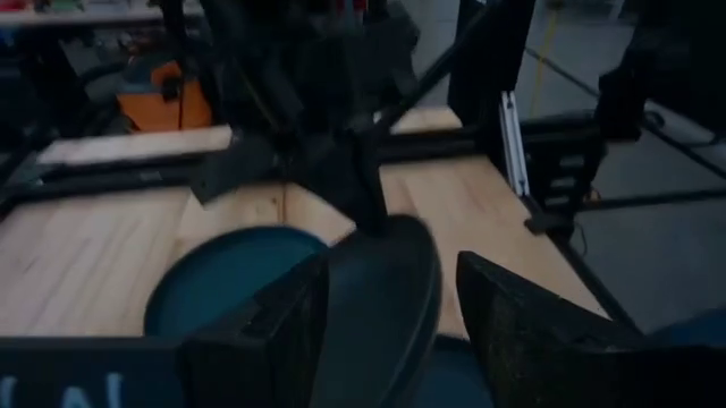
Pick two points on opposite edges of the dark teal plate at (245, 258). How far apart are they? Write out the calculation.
Actual size ≈ 17.5 cm
Opposite edges: (144, 323), (292, 228)
Size in the image = √((292 − 144)² + (323 − 228)²) = 176 px
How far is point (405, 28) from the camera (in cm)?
21.1
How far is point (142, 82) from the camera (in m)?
2.111
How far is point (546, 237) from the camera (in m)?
0.467
